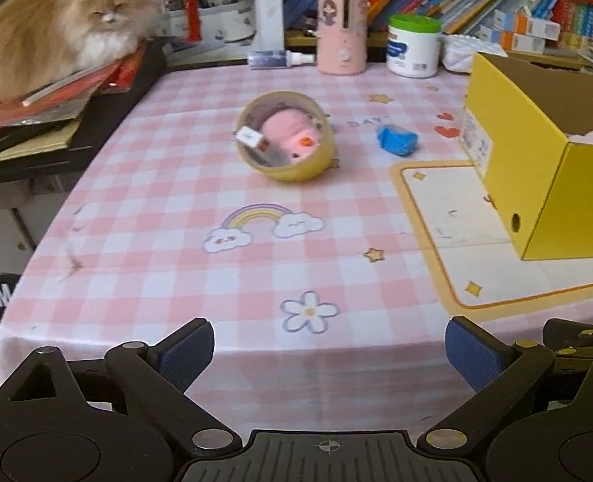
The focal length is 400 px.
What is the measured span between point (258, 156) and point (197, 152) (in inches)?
5.04

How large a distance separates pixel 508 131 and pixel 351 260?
0.195 m

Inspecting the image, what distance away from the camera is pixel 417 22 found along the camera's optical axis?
24.58 inches

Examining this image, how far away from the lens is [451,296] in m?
0.295

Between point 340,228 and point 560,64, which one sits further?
point 560,64

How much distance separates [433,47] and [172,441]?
2.335 ft

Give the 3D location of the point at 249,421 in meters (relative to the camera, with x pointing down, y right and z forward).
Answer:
(0.152, -0.041, 0.311)

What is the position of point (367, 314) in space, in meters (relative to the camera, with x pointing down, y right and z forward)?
(0.054, 0.052, 0.288)

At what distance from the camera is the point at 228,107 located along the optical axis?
0.569 metres

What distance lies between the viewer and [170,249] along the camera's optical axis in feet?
1.140

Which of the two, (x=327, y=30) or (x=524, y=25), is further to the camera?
(x=524, y=25)

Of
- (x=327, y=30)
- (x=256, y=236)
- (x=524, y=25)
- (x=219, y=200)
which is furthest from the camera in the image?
(x=524, y=25)

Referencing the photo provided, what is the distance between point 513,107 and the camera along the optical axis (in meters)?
0.315

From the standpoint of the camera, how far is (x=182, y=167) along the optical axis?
0.449 meters

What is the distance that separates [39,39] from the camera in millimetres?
524

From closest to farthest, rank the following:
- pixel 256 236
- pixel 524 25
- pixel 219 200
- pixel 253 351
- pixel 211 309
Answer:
pixel 253 351 < pixel 211 309 < pixel 256 236 < pixel 219 200 < pixel 524 25

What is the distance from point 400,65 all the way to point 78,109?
53.1cm

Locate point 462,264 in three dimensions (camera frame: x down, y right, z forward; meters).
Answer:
(0.021, 0.140, 0.318)

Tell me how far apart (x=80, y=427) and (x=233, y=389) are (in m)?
0.243

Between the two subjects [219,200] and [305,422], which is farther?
[219,200]

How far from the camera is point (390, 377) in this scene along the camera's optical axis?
0.924 ft

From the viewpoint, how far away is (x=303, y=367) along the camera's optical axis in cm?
27.6

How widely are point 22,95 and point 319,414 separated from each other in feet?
2.150
